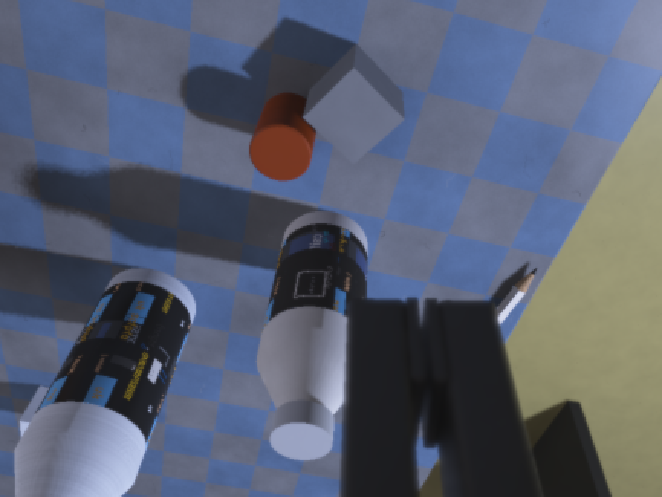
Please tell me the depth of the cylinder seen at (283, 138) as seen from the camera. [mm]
305

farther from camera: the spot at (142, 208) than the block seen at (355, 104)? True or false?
True.

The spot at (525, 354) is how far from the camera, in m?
1.423

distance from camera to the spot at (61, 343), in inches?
18.7

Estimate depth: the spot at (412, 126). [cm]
34.3

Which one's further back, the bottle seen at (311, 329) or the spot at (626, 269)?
spot at (626, 269)

